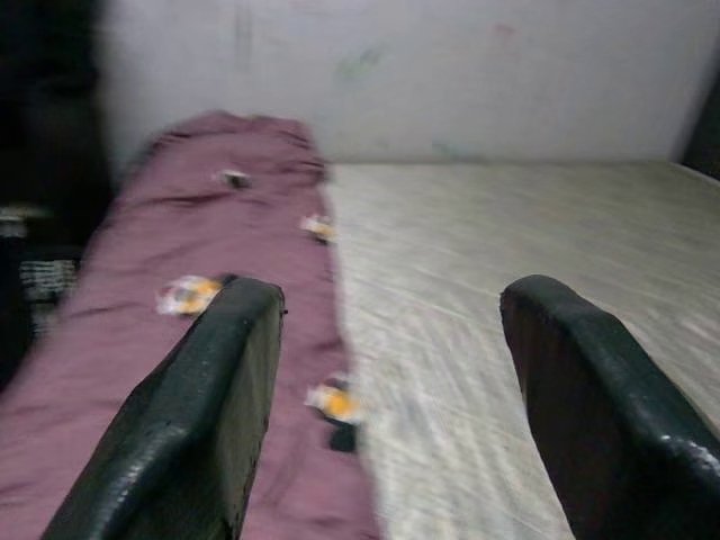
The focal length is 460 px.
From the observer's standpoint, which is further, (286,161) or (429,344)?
(286,161)

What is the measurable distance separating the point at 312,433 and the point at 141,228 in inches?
24.08

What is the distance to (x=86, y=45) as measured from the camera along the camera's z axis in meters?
0.970

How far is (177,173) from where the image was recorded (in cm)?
106.5

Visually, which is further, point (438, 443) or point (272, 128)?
point (272, 128)

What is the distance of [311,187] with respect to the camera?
44.47 inches

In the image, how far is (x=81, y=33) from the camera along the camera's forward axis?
3.122ft

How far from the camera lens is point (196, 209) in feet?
3.260

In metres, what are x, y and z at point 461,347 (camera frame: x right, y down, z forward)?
(0.153, 0.124, 0.707)

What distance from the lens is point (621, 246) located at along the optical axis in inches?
39.83

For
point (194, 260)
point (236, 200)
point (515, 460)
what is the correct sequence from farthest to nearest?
point (236, 200), point (194, 260), point (515, 460)

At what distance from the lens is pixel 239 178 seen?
109.5cm

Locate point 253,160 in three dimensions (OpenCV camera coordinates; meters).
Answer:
(-0.272, -0.266, 1.150)

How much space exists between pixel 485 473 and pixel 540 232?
66.9cm

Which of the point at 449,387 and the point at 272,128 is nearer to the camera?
the point at 449,387

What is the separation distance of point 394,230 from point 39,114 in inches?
29.94

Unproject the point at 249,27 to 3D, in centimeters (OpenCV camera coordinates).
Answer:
(-29.3, -61.9, 118.5)

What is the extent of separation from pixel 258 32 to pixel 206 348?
1.310 m

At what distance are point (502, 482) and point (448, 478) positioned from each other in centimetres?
6.1

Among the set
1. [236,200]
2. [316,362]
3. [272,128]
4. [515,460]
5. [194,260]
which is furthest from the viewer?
[272,128]

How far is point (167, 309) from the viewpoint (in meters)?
0.734

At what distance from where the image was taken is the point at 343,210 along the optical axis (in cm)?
110.1

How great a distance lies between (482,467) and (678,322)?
0.495 meters
